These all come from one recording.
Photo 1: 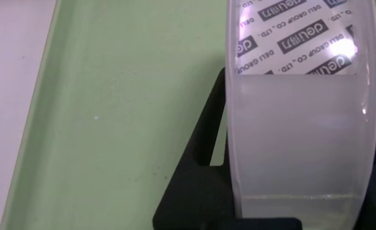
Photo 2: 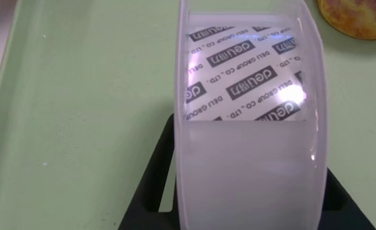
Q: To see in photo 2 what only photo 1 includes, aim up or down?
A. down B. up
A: A.
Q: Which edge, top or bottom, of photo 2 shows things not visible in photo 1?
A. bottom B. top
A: B.
